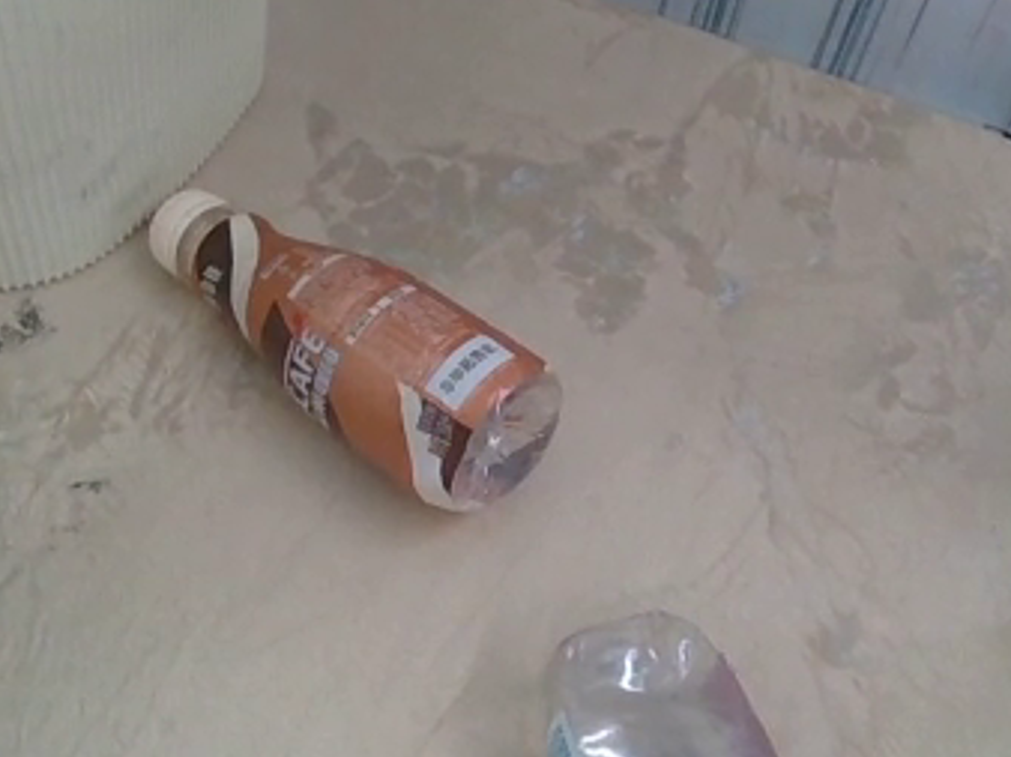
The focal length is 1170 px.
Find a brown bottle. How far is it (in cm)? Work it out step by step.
Location: (372, 351)
Edge pixels: (301, 408), (392, 267)
Span in the image = sqrt((392 - 301)^2 + (408 - 267)^2) = 168 px
Physical span: about 5.5 cm
Distance = focal length * physical span / span in the image = 1170 * 5.5 / 168 = 38.3 cm
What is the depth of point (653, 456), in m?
0.432
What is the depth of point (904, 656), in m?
0.401
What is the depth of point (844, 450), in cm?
45.1
